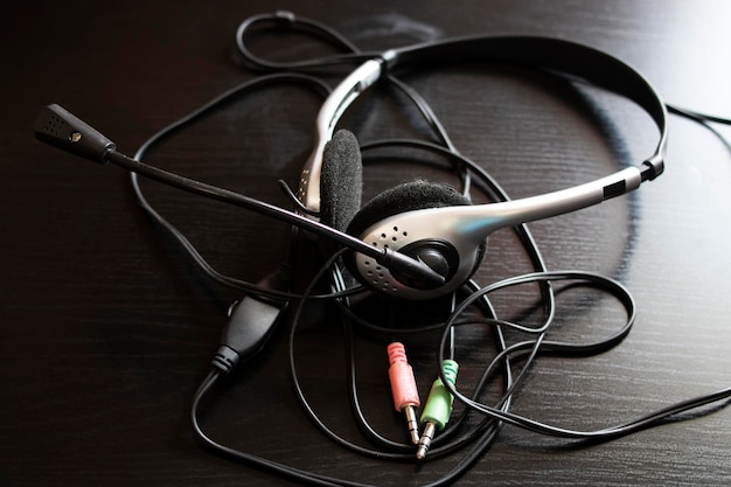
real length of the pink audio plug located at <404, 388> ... 4 cm
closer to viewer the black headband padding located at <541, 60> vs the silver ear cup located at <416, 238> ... the silver ear cup
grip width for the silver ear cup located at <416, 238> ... 5 cm
